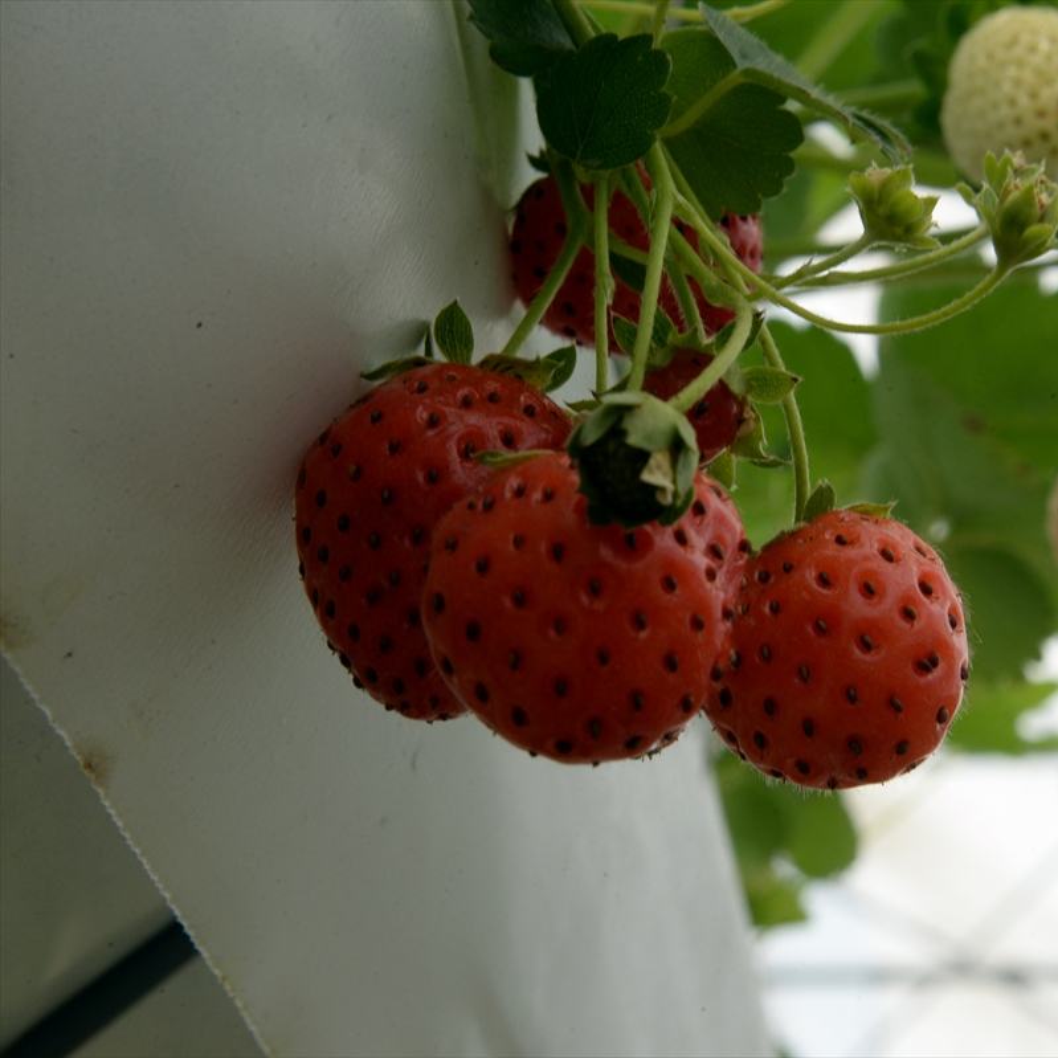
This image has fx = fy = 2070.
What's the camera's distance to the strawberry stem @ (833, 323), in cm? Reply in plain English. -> In camera coordinates, the strawberry stem @ (833, 323) has a depth of 23.0 centimetres.
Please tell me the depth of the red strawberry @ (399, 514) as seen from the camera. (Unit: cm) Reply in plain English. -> The distance from the camera to the red strawberry @ (399, 514) is 22.7 centimetres.
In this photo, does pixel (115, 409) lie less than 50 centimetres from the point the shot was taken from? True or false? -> True
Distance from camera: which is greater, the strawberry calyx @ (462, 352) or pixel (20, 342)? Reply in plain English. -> Of the strawberry calyx @ (462, 352) and pixel (20, 342), the more remote from the camera is the strawberry calyx @ (462, 352).
